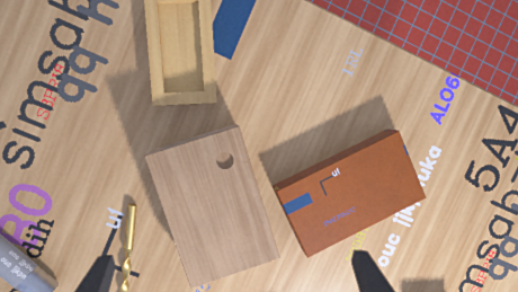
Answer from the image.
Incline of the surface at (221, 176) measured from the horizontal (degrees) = 0
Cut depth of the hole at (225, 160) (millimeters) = 4
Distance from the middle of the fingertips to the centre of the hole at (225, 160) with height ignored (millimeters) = 18
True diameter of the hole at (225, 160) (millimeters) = 12
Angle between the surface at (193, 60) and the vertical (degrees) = 90
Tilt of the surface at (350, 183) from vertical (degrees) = 90
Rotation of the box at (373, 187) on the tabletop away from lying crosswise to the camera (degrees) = 25
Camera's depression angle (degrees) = 81
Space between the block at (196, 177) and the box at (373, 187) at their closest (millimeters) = 13
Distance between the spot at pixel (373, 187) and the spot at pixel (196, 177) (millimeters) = 139
